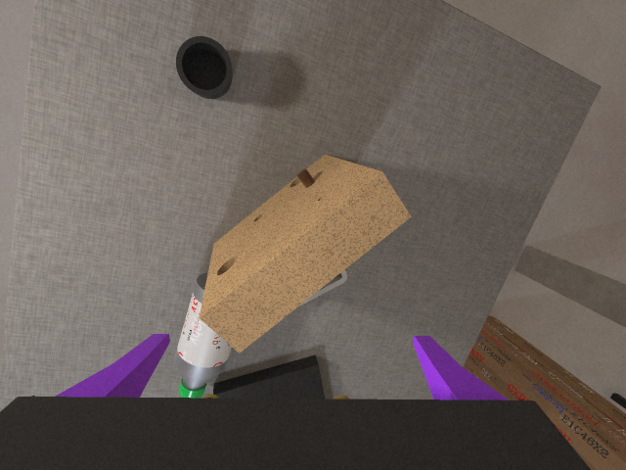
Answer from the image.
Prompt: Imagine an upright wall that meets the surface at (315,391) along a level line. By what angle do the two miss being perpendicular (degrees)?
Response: 0

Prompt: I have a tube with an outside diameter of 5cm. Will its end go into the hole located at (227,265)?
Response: No.

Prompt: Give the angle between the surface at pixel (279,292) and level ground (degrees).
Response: 0

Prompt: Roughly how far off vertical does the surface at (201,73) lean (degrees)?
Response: 90

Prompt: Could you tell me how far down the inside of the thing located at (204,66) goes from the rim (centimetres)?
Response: 4

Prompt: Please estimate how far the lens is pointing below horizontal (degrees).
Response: 68

